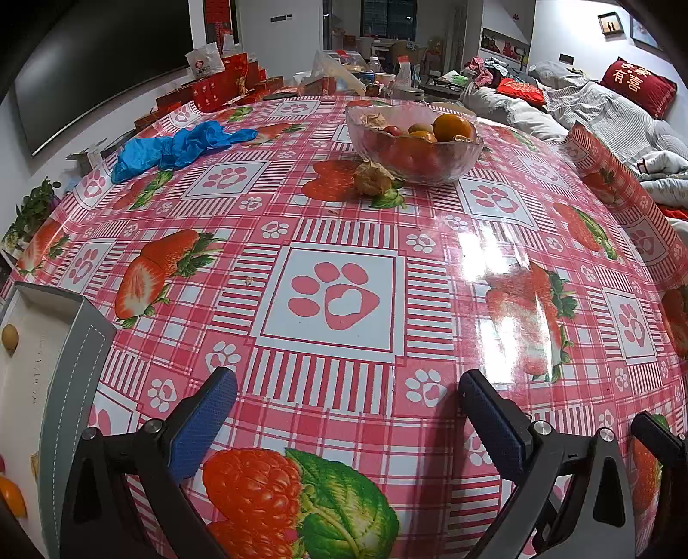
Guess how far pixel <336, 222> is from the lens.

Pixel <336, 222> appears at a camera distance of 17.7 cm.

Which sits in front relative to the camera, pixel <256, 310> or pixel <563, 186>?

Pixel <256, 310> and pixel <563, 186> differ in depth, and the closer of them is pixel <256, 310>.

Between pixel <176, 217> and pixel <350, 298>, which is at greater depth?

From the camera's viewpoint, the farther of pixel <176, 217> and pixel <350, 298> is pixel <176, 217>.

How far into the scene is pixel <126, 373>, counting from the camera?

Seen from the camera, pixel <126, 373> lies at a depth of 10.9 cm.

